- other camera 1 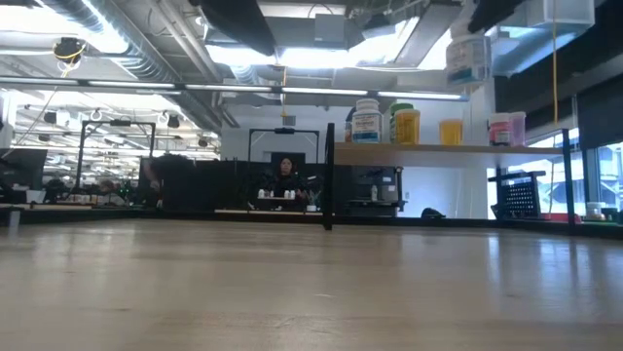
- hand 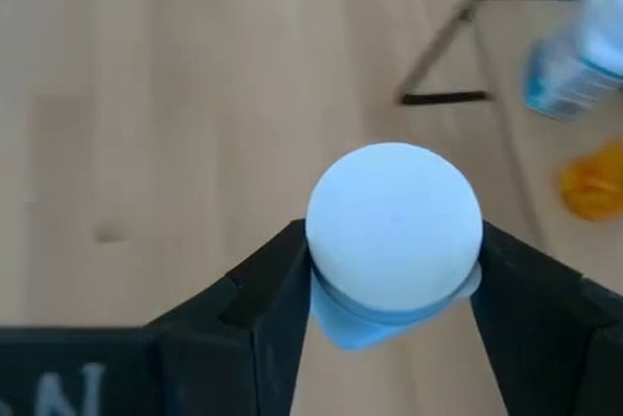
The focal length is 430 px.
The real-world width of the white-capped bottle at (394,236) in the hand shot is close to 3.7 cm.
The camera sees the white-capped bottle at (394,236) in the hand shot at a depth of 9.4 cm.
